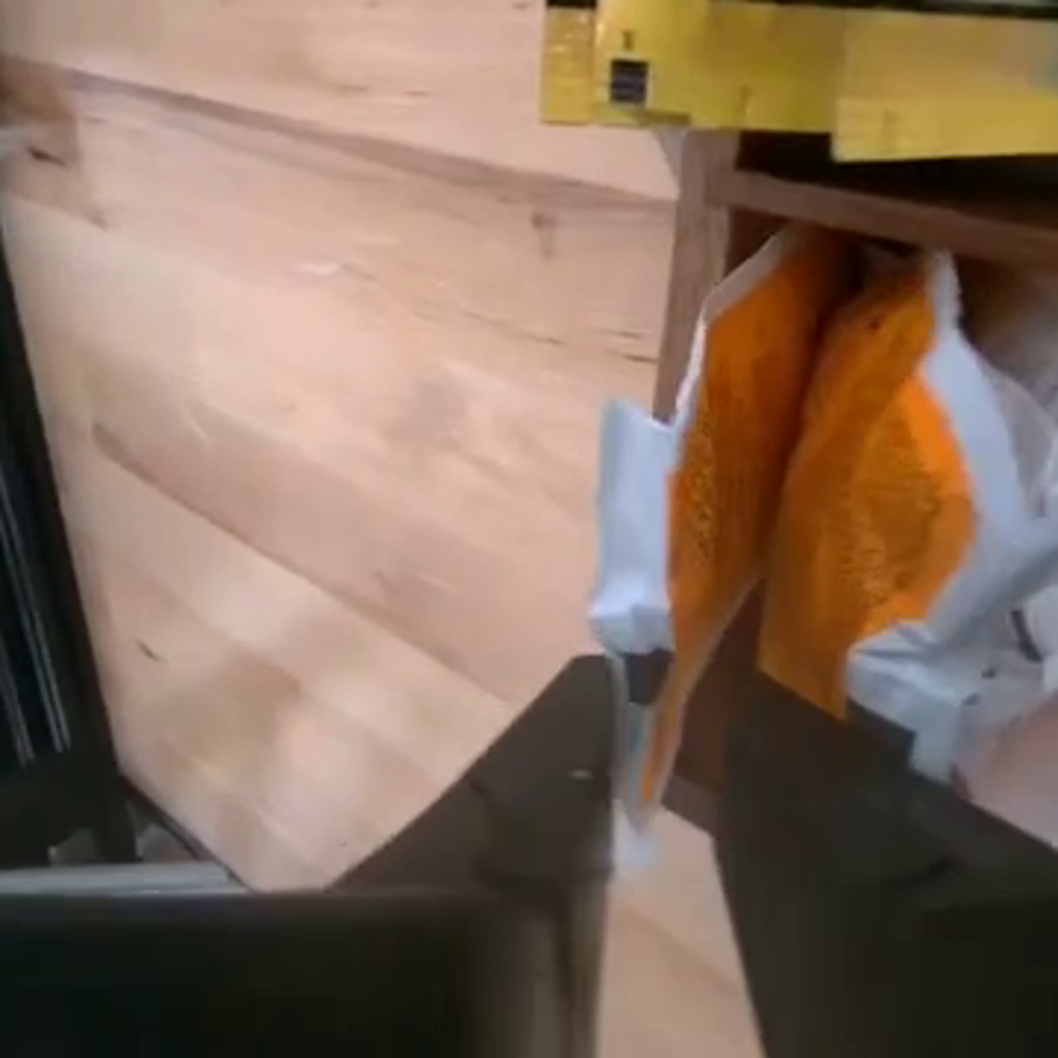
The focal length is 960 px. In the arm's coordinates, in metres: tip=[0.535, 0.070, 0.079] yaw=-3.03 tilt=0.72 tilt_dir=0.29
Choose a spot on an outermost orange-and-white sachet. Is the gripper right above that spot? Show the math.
Outermost orange-and-white sachet: at (677, 530)
Spot straight below the gripper: (943, 478)
Error right in the image ≈ 0.004 m
Error up in the image ≈ 0.025 m (as if seen from straight overhead; perspective puts the point's pixel below the landing spot)
Image right, in the arm's axes = (cos(yaw), sin(yaw)) = (cos(-3.03), sin(-3.03)) = (-0.994, -0.111)
Image up, in the arm's axes = (-sin(yaw), cos(yaw)) = (0.111, -0.994)
Move = error right × image right + error up × image up = 0.004 × (-0.994, -0.111) + 0.025 × (0.111, -0.994) = (-0.001, -0.025) m
Goal = tip + move = (0.535, 0.070) + (-0.001, -0.025) = (0.534, 0.045) m
Length of the move = √((-0.001)² + (-0.025)²) = 0.025 m
Lined up (within 0.02 m)? 0.025 ≥ 0.02, so no
